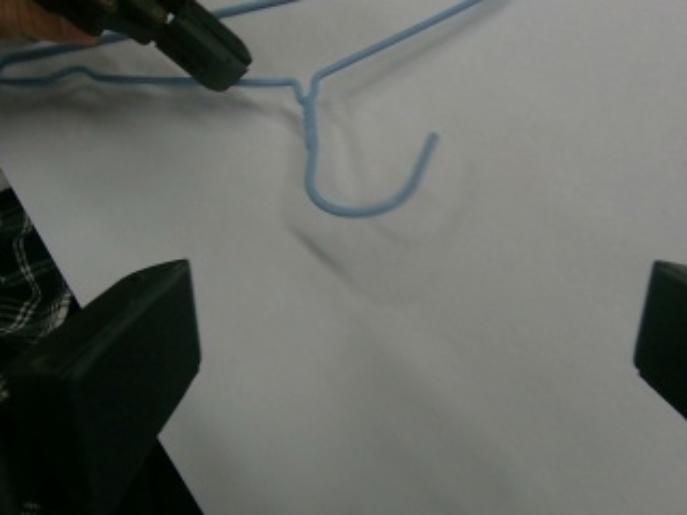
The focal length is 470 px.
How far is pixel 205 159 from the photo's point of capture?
0.836 ft

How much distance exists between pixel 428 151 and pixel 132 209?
15.6 centimetres

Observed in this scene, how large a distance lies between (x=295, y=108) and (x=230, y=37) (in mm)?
47

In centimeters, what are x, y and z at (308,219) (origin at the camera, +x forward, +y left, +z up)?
(22.8, 1.7, 1.8)

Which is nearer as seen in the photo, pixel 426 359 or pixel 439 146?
pixel 426 359

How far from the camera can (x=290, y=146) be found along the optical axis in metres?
0.25

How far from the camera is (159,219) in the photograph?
9.52 inches

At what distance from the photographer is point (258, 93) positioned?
270 mm

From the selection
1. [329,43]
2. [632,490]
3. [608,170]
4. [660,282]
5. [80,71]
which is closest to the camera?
[660,282]

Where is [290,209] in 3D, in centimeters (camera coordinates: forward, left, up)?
(23.3, 2.6, 2.4)

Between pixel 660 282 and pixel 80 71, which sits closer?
pixel 660 282

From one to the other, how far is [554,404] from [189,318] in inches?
5.73

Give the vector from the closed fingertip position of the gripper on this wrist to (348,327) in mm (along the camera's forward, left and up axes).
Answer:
(90, 13, -24)

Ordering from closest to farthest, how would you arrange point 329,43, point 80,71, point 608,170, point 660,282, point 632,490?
point 660,282
point 632,490
point 608,170
point 329,43
point 80,71

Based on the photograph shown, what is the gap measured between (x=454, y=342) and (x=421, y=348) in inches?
0.54

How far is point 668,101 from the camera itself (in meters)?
0.23

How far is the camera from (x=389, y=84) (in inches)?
10.18

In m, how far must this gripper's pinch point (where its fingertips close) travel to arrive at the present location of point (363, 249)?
0.11

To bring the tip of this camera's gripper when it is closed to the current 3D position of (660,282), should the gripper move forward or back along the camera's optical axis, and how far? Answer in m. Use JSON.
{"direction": "back", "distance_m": 0.028}

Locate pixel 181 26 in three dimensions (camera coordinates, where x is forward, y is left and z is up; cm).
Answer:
(22.0, 7.5, 10.7)

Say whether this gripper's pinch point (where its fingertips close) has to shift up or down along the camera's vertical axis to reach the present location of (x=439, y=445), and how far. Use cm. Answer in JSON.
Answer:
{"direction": "down", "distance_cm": 6.5}

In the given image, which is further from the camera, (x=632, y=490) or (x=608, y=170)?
(x=608, y=170)

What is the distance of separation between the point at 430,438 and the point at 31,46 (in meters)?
0.35

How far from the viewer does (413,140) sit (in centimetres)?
24.0

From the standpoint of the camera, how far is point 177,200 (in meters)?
0.25

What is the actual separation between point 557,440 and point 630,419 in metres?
0.03

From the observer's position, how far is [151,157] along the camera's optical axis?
261 mm
